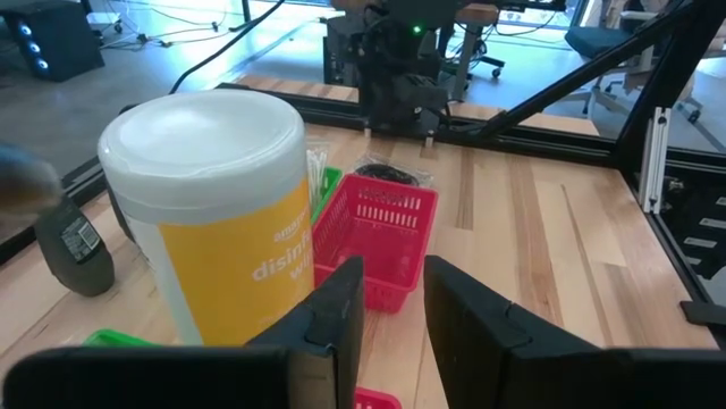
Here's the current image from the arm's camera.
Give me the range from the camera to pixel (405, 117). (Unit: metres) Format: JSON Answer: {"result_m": 0.634}
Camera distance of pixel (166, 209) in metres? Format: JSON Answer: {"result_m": 0.173}
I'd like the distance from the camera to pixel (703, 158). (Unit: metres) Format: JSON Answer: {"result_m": 0.586}
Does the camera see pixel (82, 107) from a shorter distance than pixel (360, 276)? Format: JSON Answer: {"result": false}
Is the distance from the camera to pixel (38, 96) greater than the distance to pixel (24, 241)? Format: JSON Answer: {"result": true}
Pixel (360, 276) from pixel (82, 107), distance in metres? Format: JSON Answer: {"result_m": 3.533}
